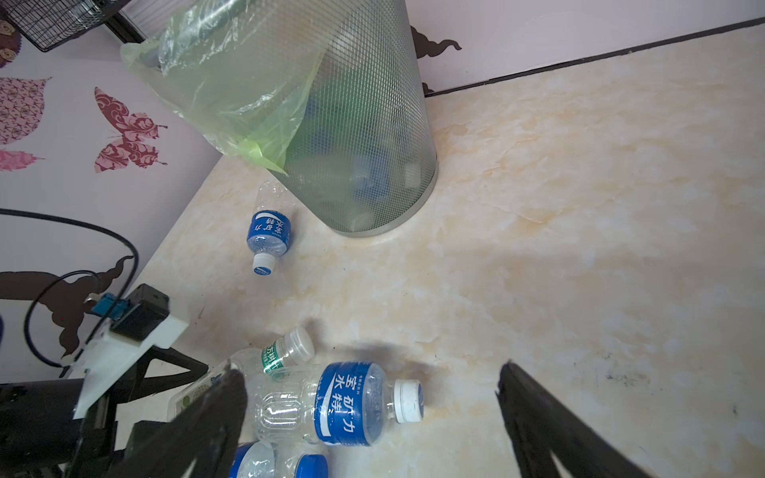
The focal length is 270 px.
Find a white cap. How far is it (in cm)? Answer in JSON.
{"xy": [407, 389], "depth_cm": 23.3}
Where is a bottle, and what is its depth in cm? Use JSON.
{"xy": [338, 404], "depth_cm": 22.8}
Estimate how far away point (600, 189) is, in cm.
29.4
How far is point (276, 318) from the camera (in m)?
0.384
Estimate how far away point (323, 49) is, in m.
0.199
